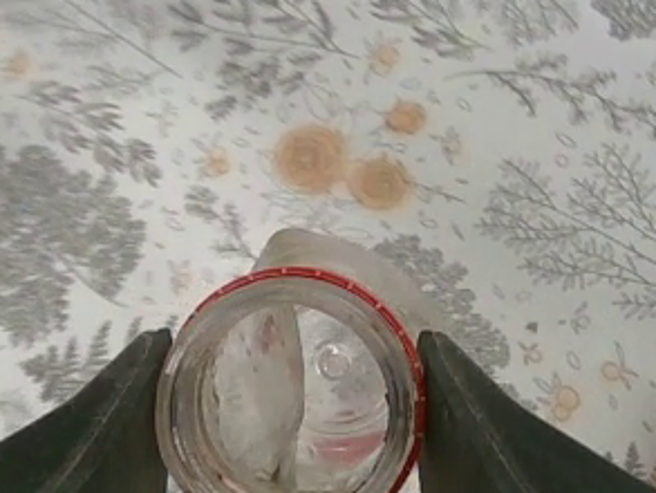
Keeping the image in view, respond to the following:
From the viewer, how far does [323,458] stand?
0.440 feet

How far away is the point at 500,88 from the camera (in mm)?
464

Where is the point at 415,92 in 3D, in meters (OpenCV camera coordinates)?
(0.046, -0.082, 0.471)

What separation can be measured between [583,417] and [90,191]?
0.285 metres

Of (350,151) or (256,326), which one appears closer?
(256,326)

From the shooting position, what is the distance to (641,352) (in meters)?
0.417

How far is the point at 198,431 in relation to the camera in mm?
131

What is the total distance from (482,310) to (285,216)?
11.3 cm

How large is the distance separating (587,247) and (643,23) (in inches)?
4.92

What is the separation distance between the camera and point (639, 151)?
0.443m

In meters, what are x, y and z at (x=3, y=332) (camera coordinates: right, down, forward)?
(-0.178, 0.047, 0.476)

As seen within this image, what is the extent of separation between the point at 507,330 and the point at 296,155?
14.4 cm

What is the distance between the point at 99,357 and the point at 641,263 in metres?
0.279

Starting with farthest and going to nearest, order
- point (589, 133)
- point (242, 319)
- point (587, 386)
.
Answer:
point (589, 133) > point (587, 386) > point (242, 319)

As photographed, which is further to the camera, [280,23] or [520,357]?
[280,23]

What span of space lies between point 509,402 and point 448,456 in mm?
11

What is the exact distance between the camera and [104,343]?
464 mm

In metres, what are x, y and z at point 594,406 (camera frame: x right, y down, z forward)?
(0.124, 0.075, 0.415)

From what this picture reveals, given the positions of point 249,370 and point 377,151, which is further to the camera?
point 377,151

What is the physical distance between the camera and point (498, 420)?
10.3 centimetres

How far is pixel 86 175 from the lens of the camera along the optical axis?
0.492 meters

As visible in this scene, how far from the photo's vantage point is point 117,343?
0.463 m

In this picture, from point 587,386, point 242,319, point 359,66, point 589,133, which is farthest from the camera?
point 359,66
